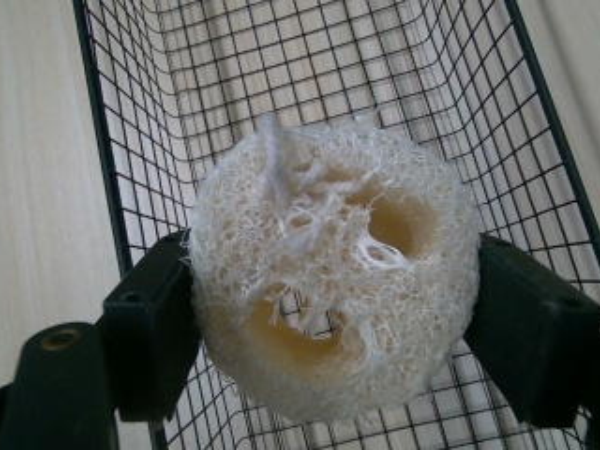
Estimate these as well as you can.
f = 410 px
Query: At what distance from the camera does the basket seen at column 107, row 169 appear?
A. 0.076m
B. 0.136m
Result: B
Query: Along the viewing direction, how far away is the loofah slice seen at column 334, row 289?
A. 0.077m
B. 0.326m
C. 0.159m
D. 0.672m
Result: A
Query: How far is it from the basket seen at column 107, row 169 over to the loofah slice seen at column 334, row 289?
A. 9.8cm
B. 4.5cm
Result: A
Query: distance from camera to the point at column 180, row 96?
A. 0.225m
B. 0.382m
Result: A
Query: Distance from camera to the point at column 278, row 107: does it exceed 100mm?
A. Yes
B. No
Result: A
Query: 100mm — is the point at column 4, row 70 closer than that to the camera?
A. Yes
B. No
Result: B
